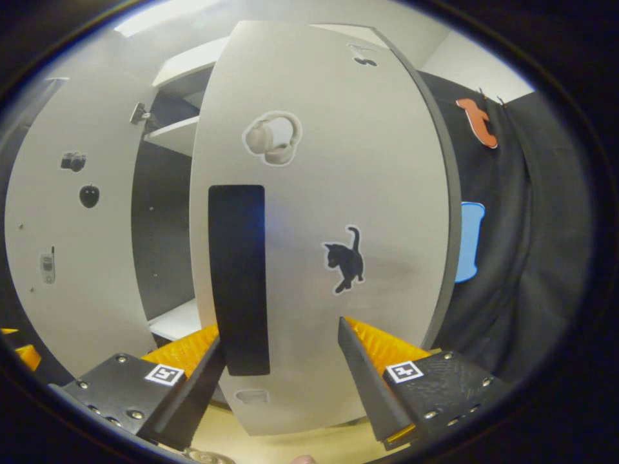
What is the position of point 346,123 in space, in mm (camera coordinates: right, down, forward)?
(34, -104, 151)

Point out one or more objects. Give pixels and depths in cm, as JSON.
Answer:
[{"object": "black handle", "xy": [237, 277], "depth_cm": 10.6}]

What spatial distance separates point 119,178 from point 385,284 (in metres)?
0.422

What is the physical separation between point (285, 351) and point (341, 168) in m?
0.177

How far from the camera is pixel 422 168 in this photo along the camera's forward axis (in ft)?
0.541

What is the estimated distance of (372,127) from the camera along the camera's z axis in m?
0.154

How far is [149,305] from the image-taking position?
0.301 metres

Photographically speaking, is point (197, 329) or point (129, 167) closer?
point (129, 167)

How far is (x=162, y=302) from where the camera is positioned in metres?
0.345

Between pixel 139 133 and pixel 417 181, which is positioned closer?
pixel 417 181

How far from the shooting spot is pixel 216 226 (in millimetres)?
103

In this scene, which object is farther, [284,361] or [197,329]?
[197,329]

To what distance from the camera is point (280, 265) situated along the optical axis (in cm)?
14.7

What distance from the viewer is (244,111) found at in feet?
0.450

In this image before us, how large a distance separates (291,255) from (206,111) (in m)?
0.156

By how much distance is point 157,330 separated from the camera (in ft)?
0.908

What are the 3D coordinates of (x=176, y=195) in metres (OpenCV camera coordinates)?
(-0.313, -0.102, 0.409)

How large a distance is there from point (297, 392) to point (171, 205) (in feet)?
1.545
